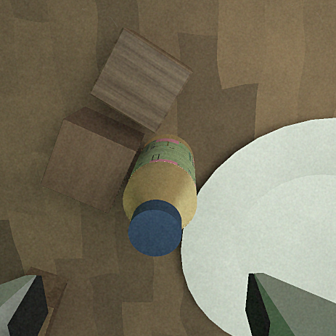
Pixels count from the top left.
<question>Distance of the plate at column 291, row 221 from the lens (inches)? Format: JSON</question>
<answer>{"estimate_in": 12.5}</answer>
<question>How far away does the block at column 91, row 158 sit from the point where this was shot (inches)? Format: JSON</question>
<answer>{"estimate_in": 9.8}</answer>
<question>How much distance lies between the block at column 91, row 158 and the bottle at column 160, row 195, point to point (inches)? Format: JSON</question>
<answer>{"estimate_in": 3.1}</answer>
